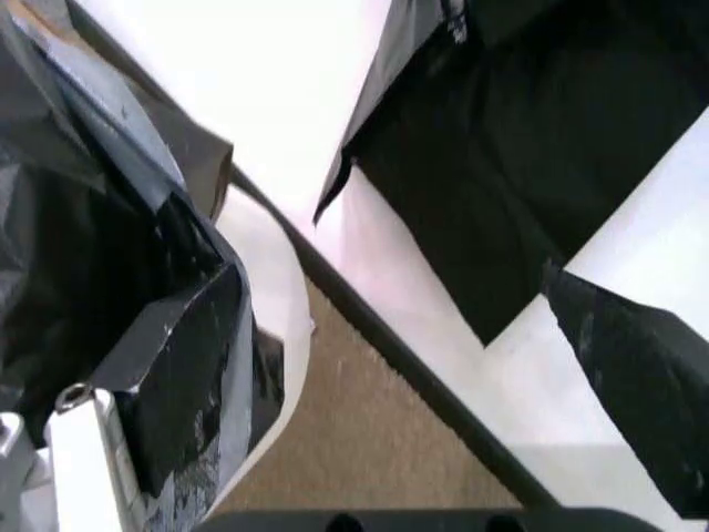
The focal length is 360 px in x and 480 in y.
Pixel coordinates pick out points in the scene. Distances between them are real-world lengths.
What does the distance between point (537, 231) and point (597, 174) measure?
2.15 inches

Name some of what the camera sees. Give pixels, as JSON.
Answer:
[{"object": "white bin wall", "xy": [278, 304]}, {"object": "bag", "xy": [105, 261]}]

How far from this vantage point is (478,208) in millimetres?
323

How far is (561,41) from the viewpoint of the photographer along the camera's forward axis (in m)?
0.234

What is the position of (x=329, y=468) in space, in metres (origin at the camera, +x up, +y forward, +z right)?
(-0.204, 0.483, -0.029)

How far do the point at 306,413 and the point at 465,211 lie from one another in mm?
311

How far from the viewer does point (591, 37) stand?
0.221 meters

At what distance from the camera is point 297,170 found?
503 millimetres

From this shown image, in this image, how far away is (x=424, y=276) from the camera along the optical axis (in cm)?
44.3

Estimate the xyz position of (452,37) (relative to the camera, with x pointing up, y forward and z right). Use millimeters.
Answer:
(96, 200, 57)

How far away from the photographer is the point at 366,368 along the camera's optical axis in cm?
55.5

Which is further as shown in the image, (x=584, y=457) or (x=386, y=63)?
(x=584, y=457)

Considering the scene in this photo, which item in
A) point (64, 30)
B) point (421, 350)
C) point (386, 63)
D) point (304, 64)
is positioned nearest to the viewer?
point (386, 63)

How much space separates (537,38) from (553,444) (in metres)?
0.367

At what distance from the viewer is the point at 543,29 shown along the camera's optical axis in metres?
0.238

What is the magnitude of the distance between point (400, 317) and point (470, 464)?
0.197 meters

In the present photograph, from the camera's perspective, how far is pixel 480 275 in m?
0.345

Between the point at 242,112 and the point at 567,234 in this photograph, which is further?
the point at 242,112
